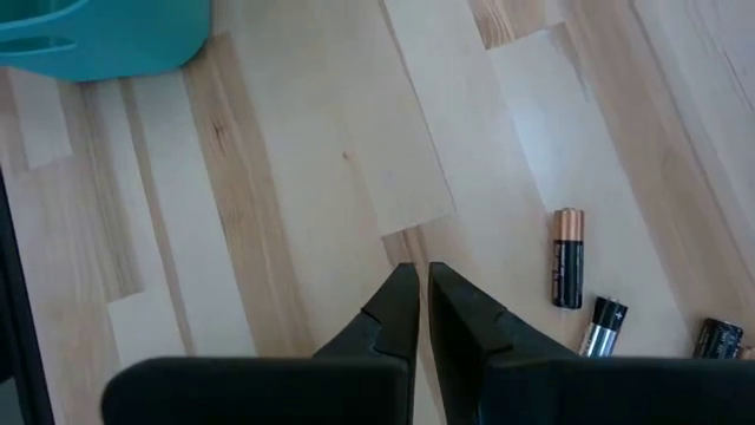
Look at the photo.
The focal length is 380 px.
1. For someone behind the camera facing the same way, is the blue bin at x=77, y=40 on their left-hand side?
Yes
2. Stitching this image onto the left end of a panorama, would the blue bin at x=77, y=40 sit nearer the stitch line than the far edge?
No
3. Which side edge of the image is the battery at x=568, y=217 close to, left or right?
Right
